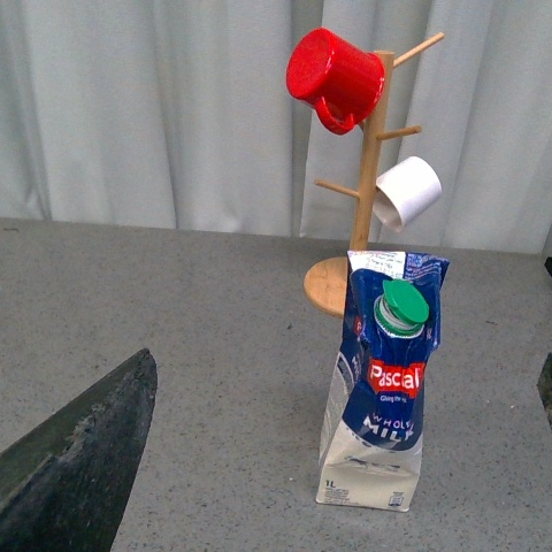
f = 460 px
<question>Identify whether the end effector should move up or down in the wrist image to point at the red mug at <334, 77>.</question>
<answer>I'd say up.</answer>
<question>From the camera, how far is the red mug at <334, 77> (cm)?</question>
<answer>Around 41.0 cm.</answer>
